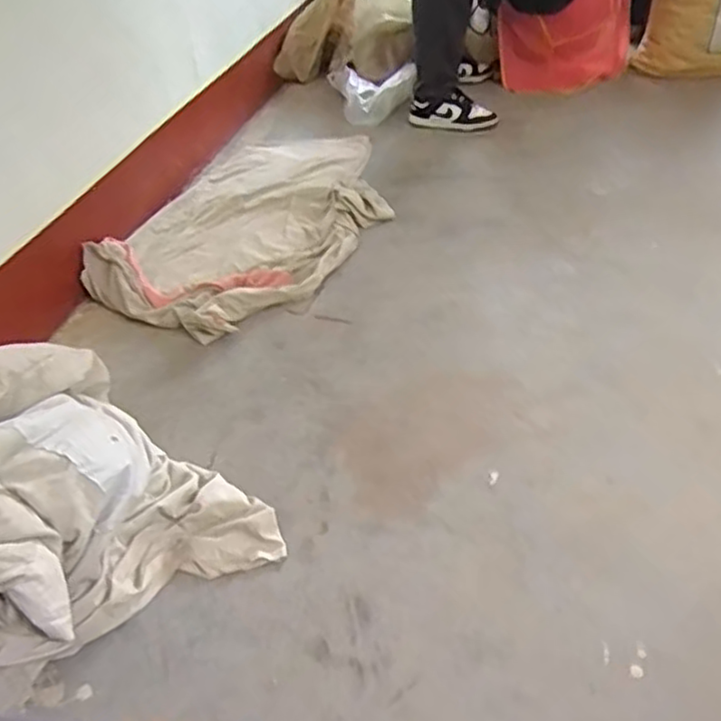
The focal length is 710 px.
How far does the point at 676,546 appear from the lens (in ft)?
3.207

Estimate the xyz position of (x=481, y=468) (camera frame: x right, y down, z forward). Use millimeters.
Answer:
(193, 173, 1128)

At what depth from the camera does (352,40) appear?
8.907 feet

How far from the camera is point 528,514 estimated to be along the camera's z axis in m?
1.055

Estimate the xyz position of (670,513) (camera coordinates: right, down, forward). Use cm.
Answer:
(44.7, 22.0, 101.7)

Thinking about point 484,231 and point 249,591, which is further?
point 484,231

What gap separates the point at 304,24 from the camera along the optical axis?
2.663m

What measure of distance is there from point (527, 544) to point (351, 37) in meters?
2.281

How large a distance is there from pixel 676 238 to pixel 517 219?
1.201ft

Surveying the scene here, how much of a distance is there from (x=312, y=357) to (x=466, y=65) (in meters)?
1.584

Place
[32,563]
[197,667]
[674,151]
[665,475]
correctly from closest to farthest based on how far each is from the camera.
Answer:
[32,563] < [197,667] < [665,475] < [674,151]

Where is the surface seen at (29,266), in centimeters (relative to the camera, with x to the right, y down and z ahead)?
(-64.5, -18.2, 138.1)

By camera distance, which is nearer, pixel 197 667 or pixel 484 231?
pixel 197 667

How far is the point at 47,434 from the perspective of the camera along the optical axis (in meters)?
0.928

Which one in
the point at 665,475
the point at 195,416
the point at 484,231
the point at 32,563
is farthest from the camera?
the point at 484,231

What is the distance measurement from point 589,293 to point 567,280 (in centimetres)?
6.8

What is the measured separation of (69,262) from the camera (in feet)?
4.898

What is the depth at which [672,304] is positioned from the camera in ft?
4.455

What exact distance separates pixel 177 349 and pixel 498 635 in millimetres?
817

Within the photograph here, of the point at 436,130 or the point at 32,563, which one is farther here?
the point at 436,130

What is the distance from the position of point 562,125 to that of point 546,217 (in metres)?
0.673

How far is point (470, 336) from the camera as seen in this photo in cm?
137.8

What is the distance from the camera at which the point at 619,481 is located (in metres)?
1.069
